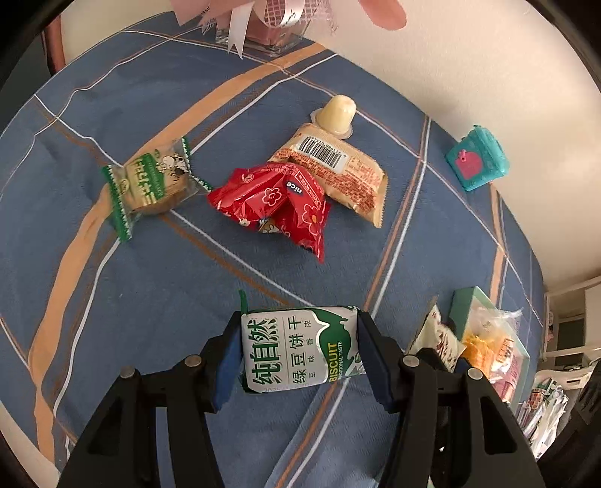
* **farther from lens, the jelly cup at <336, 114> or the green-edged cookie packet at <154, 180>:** the jelly cup
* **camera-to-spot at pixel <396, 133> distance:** 25.0 cm
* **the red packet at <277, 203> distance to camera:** 13.4 cm
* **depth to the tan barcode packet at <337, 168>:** 16.4 cm
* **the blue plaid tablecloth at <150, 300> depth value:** 12.9 cm
